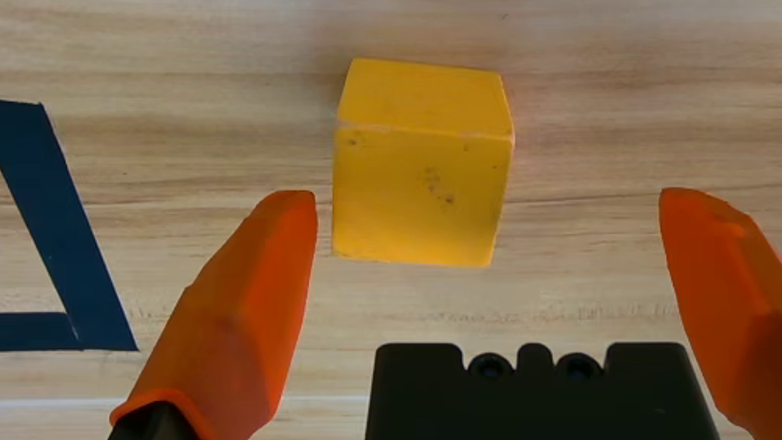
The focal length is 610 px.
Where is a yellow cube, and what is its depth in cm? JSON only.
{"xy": [425, 131], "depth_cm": 13.4}
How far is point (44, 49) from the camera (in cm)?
16.1
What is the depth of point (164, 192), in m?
0.188
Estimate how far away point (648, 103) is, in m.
0.177
